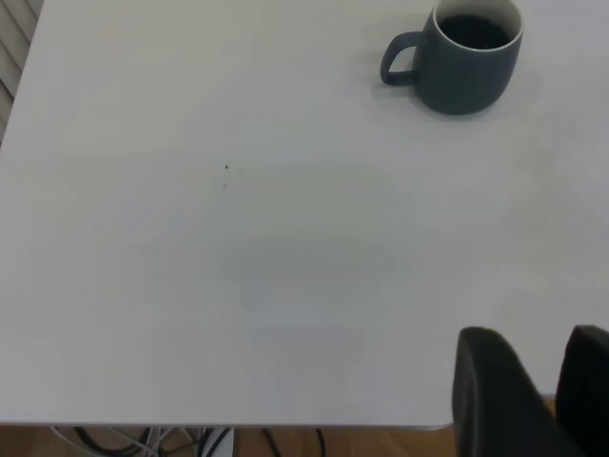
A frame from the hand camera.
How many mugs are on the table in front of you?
One mug.
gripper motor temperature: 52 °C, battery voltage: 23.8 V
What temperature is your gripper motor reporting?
52 °C
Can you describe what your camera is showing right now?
I'm looking down at a mostly empty white tabletop with a dark grey mug near the top right, holding a dark liquid or having a dark inside. My dark gripper fingers show at the bottom right. Below the table's near edge, there are some cables and a brown floor.
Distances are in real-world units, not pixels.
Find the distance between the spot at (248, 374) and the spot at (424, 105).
312 millimetres.
